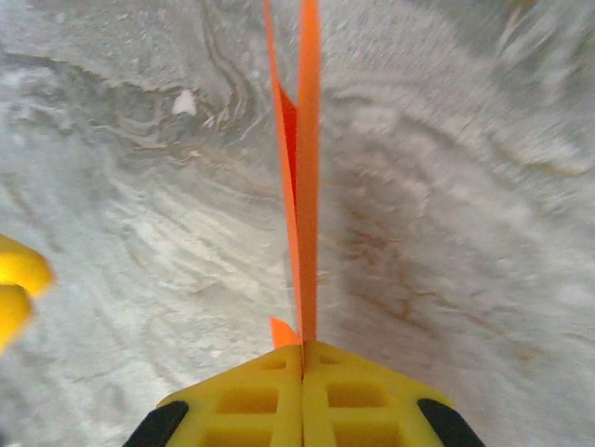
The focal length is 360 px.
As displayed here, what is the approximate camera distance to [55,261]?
30.0cm

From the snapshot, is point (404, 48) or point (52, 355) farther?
point (52, 355)

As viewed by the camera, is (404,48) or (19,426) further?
(19,426)

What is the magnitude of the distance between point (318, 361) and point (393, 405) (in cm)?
2.1

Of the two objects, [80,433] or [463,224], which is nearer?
[463,224]

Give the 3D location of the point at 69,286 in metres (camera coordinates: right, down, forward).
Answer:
(-0.184, 0.050, 0.289)

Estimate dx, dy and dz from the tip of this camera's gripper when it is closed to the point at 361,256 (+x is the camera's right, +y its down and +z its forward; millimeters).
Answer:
(31, -19, 94)

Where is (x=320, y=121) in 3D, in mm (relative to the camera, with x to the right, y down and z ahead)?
(12, -57, 201)

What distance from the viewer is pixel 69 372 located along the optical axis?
284 millimetres

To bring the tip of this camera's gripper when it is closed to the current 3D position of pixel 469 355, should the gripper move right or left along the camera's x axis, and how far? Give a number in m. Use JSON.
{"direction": "right", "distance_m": 0.076}

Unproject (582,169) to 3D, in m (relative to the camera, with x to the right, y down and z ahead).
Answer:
(0.118, -0.022, 0.149)

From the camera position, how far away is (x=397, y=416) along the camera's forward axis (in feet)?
0.194

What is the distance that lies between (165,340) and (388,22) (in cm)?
23.4

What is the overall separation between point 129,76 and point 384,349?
26.1 centimetres

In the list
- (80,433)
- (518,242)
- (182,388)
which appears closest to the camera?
(518,242)

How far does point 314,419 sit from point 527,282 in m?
0.135

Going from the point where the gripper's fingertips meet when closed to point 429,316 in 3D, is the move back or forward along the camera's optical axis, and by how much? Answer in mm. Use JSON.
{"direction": "forward", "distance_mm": 78}

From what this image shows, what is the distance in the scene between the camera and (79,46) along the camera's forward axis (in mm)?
303

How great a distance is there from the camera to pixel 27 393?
0.305m

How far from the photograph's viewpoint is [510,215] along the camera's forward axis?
0.159 metres

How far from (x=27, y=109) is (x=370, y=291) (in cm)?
35.1

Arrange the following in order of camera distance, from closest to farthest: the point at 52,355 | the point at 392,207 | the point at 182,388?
the point at 392,207, the point at 182,388, the point at 52,355

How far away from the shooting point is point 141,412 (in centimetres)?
24.7

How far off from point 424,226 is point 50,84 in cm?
33.8

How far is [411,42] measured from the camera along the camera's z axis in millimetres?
183

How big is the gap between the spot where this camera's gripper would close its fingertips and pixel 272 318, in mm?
117

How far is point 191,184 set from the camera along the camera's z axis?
0.240 meters
